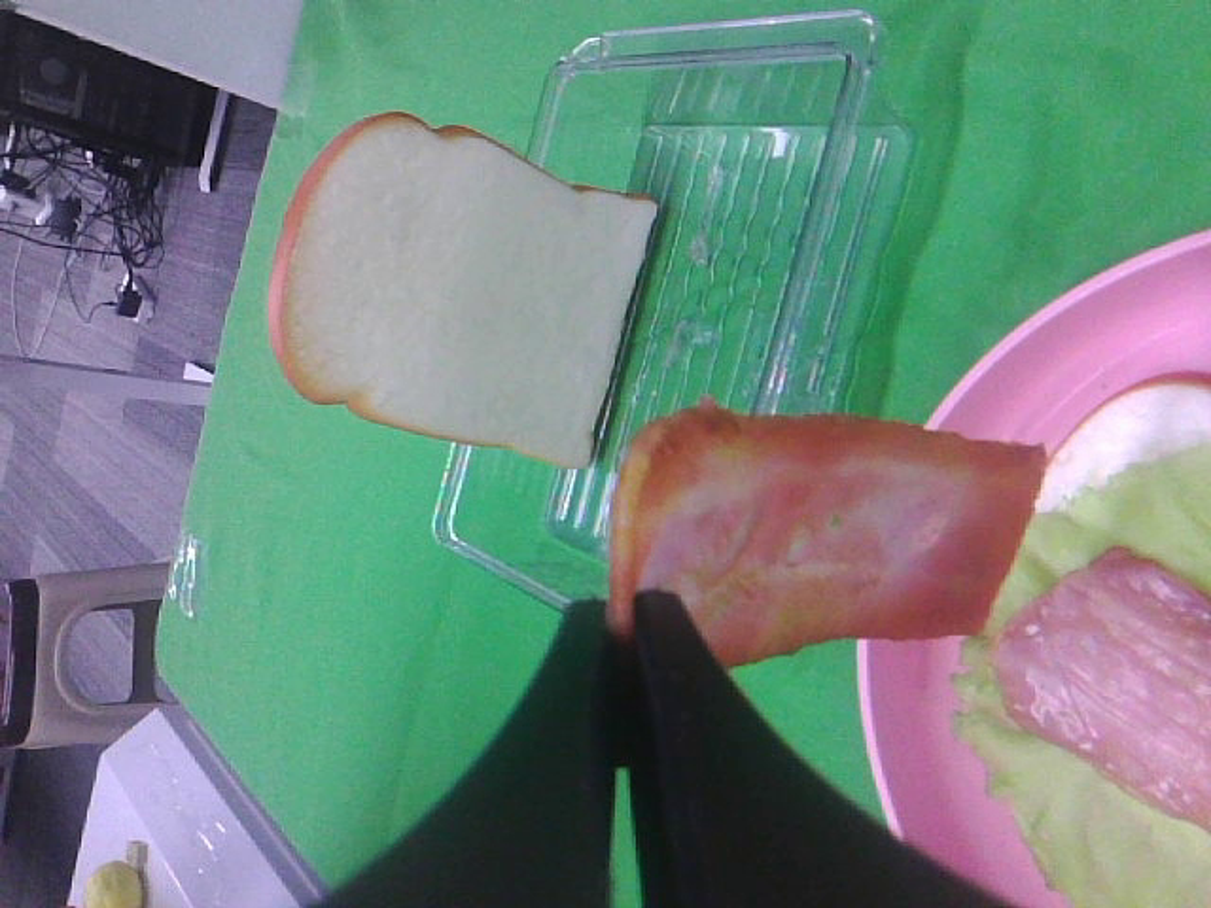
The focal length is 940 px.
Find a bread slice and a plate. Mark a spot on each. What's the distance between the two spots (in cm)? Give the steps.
Bread slice: at (451, 284), depth ≈ 31.6 cm
Plate: at (1132, 326), depth ≈ 23.1 cm
Difference in the image plane ≈ 18.0 cm
Depth difference = 31.6 − 23.1 = 8.5 cm
Straight-line distance = √(difference in the image plane² + depth difference²) = √(18.0² + 8.5²) = 19.9 cm
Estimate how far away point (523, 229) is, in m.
0.327
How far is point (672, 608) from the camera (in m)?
0.113
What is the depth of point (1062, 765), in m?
0.222
